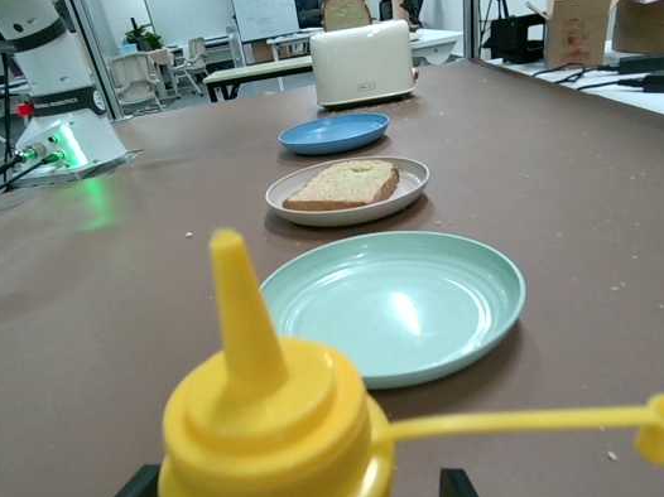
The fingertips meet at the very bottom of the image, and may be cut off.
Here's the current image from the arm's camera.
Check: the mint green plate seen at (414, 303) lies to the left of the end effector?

No.

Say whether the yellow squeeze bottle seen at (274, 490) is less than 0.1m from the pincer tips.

Yes.

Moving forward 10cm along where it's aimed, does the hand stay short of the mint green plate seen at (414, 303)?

Yes.

